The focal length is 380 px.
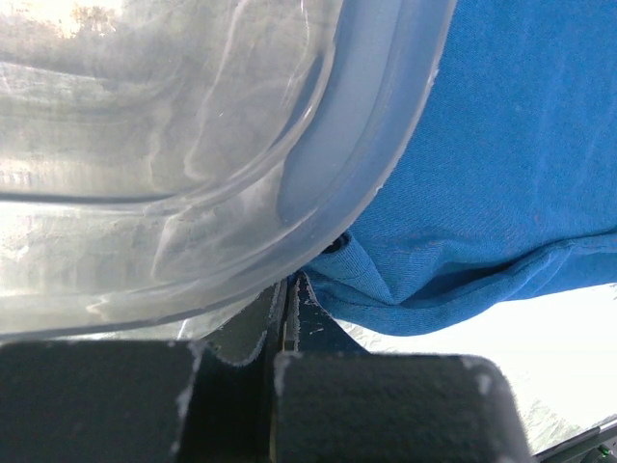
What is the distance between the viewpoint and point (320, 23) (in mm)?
136

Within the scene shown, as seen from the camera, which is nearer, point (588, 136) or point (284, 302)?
point (284, 302)

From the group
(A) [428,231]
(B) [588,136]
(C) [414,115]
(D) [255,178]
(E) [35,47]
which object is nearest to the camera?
(E) [35,47]

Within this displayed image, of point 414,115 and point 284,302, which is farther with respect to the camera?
point 414,115

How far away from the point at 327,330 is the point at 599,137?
0.772 feet

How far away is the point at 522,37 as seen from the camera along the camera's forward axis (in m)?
0.178

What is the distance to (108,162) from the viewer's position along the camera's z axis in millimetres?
122

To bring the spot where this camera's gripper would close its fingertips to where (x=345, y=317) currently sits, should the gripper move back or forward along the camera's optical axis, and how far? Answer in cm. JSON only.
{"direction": "forward", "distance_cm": 3.9}

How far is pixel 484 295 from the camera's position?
0.219m

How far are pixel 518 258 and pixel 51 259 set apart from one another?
240 mm

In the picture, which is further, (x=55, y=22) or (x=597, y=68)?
(x=597, y=68)

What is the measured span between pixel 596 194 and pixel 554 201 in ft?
0.131

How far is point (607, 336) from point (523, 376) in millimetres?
122

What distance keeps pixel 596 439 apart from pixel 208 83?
57.5 centimetres

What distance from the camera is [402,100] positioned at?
0.165 metres

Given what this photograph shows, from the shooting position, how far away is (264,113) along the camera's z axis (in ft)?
0.456

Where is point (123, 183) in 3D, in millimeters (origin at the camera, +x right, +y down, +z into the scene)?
(-62, -17, 127)

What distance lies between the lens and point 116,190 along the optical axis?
12.6 centimetres

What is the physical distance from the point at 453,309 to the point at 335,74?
14.3 cm

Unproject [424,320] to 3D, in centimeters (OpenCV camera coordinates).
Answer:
(6.4, 4.7, 20.6)

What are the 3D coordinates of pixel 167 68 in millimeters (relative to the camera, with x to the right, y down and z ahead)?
(-45, -53, 120)

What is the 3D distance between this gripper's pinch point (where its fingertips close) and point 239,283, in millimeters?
24

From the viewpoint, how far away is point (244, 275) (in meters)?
0.158

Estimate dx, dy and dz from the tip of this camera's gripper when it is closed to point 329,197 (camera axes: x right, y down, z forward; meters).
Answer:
(0.016, -0.034, 0.017)

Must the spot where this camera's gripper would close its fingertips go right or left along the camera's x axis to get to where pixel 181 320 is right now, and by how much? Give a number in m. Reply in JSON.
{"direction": "left", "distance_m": 0.045}

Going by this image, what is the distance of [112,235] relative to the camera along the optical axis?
0.429 feet

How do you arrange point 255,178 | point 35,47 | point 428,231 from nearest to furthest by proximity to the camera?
point 35,47
point 255,178
point 428,231
